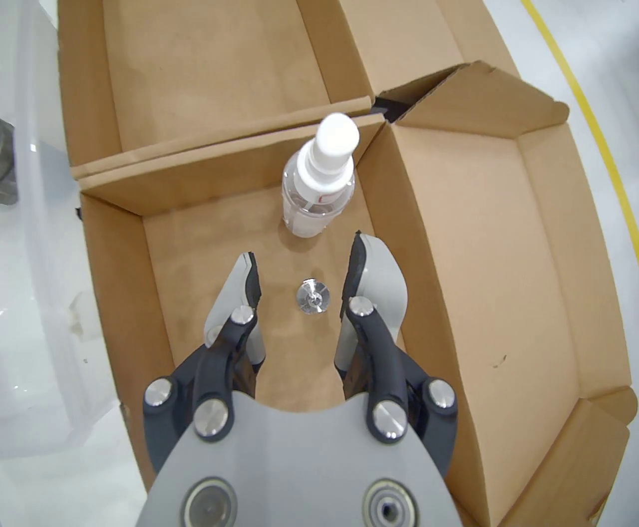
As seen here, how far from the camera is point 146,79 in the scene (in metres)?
0.221

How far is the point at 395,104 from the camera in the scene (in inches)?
6.58

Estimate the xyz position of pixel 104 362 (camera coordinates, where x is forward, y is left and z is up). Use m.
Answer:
(0.135, 0.122, -0.065)

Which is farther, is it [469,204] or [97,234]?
[469,204]

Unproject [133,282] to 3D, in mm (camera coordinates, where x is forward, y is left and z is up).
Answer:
(179, 136, -22)

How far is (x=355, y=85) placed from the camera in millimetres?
183

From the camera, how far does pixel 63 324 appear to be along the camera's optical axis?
11.6cm

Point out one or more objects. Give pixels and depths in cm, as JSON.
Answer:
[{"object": "white cap", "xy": [319, 184], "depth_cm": 10.6}]

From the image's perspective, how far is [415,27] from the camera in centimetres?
22.4

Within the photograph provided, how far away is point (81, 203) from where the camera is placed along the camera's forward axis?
0.479 ft

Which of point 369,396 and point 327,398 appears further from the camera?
point 327,398

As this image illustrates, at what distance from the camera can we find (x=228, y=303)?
0.320ft

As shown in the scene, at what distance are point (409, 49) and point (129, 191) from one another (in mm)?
261

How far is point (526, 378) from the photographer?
0.619ft

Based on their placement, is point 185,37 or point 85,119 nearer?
point 85,119

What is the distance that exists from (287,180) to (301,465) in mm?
116

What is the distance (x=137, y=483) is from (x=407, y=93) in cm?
39.4

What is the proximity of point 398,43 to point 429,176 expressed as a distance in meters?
0.126
